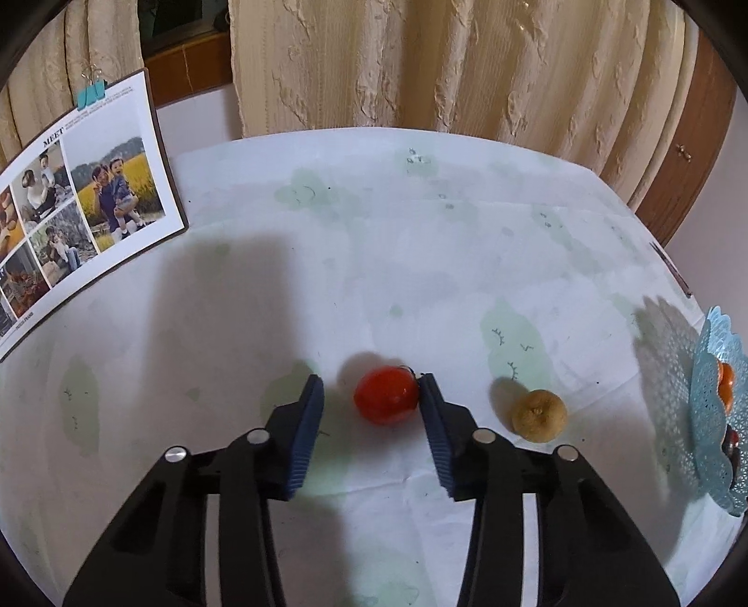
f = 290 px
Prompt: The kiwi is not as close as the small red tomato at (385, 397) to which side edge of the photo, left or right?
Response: Left.

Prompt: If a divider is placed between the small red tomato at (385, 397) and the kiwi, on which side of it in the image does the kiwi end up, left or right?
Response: Right.

